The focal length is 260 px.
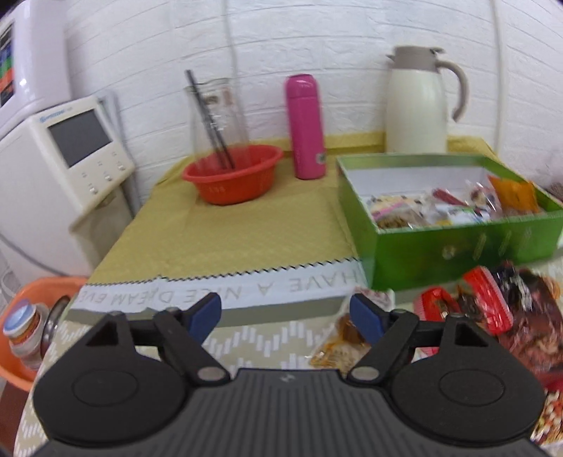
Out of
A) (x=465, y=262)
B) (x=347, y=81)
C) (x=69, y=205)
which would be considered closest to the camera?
(x=465, y=262)

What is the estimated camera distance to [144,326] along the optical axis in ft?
0.272

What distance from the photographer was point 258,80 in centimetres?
47.0

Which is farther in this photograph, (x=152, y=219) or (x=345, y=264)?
(x=152, y=219)

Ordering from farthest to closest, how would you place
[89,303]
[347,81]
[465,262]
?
[347,81]
[89,303]
[465,262]

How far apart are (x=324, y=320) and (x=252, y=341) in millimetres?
65

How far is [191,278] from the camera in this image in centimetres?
28.2

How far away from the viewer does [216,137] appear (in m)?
0.406

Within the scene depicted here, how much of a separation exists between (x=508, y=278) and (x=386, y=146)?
0.379m

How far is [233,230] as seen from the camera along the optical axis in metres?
0.361

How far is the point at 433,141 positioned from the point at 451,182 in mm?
101

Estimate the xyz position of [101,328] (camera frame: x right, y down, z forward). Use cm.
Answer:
(-6.8, 3.4, 7.2)

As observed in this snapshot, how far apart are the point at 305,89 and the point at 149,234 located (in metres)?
0.360

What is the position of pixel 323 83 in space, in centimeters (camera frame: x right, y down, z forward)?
(6.9, -31.1, 47.9)

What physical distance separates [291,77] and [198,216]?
0.292m

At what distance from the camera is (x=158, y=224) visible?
40.4 cm

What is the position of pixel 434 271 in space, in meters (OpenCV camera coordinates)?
(0.135, 0.036, 0.219)

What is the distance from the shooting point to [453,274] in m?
0.222

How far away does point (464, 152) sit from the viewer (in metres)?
0.521

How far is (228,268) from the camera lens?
0.292m

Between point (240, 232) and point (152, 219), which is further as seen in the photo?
point (152, 219)

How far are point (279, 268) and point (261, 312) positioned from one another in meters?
0.063
